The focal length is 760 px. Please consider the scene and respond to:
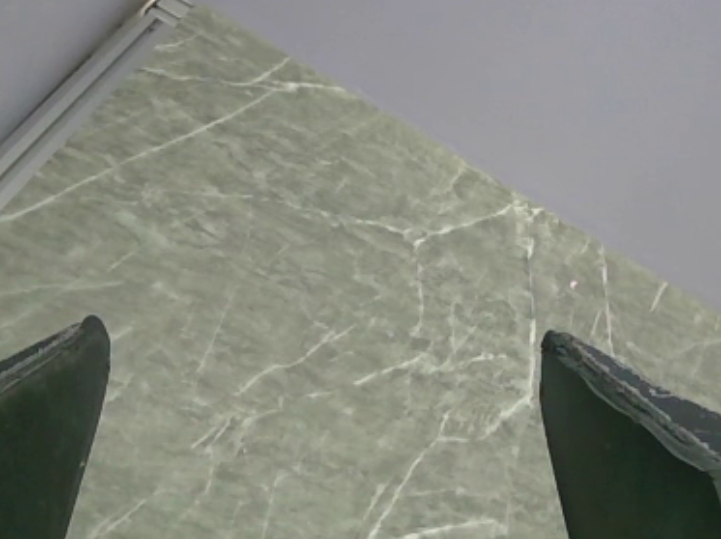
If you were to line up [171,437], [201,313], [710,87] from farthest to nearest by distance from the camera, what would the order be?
[710,87] > [201,313] > [171,437]

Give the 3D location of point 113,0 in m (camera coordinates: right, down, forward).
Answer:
(-0.242, -0.263, 0.727)

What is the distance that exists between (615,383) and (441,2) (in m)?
0.692

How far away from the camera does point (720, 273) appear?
2.868ft

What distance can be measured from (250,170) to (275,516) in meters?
0.322

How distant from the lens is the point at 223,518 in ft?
1.710

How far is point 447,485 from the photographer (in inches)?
24.25

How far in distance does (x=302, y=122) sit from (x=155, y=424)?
1.200 feet

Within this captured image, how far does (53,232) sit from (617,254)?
624 millimetres

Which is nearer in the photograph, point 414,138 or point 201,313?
point 201,313

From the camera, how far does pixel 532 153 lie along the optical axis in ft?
2.731

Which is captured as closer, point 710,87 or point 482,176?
point 710,87

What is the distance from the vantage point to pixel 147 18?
781mm

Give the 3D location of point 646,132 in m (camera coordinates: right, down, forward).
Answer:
(0.294, -0.142, 0.778)

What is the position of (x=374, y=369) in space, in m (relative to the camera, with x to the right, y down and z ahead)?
(0.011, 0.085, 0.647)

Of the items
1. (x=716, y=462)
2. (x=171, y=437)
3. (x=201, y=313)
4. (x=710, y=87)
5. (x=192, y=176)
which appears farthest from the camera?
(x=710, y=87)

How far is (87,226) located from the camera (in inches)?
23.65

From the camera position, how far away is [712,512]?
0.080 metres

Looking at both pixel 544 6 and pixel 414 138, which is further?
pixel 414 138

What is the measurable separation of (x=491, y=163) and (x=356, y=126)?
0.163 m

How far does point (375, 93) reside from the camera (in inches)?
32.87

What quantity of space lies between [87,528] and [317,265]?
11.68 inches

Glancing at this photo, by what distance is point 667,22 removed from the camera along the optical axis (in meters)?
0.695
